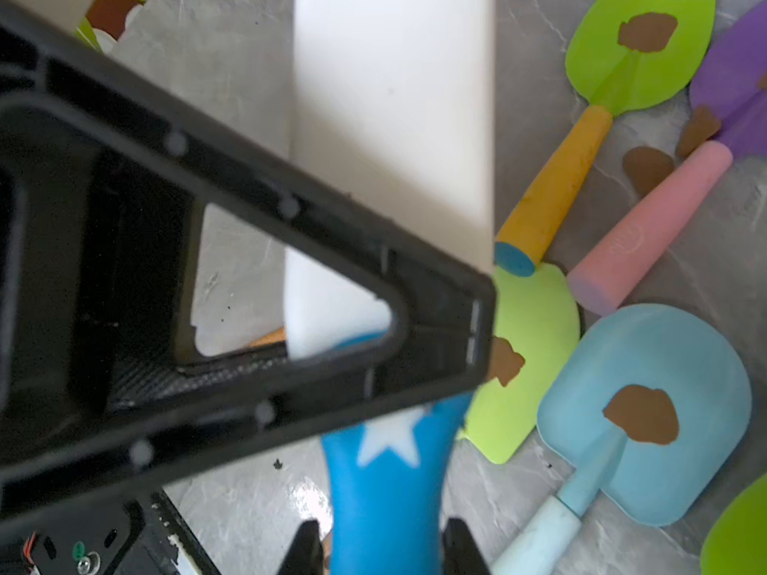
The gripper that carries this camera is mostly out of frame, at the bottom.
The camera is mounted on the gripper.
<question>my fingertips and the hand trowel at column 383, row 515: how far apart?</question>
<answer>2.6 centimeters</answer>
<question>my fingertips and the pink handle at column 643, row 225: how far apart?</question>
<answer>20.0 centimeters</answer>
